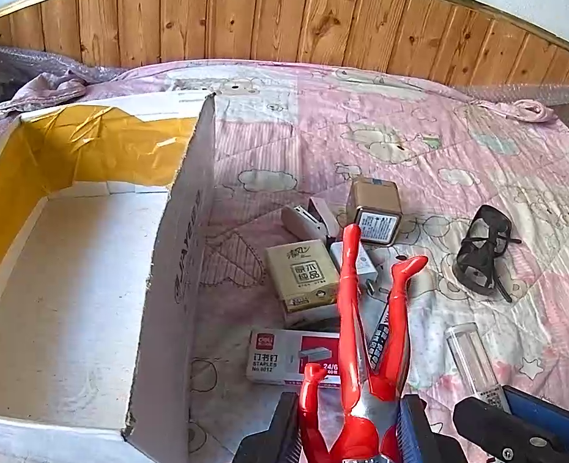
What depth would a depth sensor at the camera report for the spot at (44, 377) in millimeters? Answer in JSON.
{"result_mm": 248}
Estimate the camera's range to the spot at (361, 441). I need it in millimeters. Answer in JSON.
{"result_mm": 95}
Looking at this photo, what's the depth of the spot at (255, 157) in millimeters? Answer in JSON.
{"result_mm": 477}
